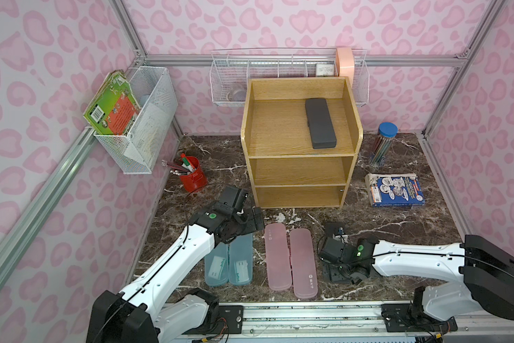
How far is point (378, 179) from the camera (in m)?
1.03
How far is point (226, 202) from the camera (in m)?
0.64
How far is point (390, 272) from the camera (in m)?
0.56
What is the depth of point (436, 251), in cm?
49.4
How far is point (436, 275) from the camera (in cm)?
48.8
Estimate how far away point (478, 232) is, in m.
0.96
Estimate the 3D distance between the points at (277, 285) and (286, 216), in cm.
24.2
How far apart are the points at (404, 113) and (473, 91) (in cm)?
28.5
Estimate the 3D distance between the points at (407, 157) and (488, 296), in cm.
78.3
